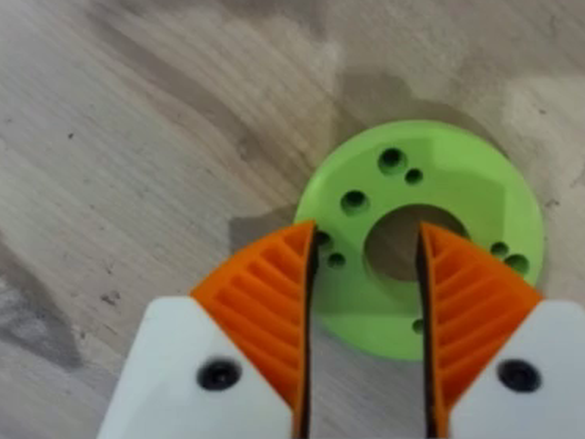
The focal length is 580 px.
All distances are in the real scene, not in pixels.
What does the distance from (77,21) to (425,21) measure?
117mm

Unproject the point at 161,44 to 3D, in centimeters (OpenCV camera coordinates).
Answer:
(-4.4, -6.0, 20.3)

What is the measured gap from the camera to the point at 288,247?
17.8cm

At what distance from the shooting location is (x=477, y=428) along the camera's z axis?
0.114 metres

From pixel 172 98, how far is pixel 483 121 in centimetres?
11.0

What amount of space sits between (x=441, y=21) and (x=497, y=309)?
10.1 centimetres

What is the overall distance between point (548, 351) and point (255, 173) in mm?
122

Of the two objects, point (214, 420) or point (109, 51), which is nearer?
point (214, 420)

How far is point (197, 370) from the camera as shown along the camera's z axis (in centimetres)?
13.4

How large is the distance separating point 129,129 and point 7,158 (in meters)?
0.047

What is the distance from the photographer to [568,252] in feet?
0.696

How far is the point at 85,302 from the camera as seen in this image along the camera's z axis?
239 mm

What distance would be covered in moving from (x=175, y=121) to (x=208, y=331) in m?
0.093

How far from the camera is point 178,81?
20.6 cm

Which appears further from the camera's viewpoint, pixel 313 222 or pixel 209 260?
pixel 209 260

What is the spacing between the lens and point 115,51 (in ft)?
0.673

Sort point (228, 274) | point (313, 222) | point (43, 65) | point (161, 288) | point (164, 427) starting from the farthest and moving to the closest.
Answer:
point (161, 288), point (43, 65), point (313, 222), point (228, 274), point (164, 427)

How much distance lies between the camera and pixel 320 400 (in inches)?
9.58

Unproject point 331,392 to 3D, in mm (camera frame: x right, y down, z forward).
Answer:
(17, 73, 242)

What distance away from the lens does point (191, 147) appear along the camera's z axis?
21.3 cm

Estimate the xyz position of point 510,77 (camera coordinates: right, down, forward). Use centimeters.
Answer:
(7.6, -4.9, 19.4)

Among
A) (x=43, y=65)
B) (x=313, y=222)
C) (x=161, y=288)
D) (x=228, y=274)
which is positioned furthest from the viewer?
(x=161, y=288)
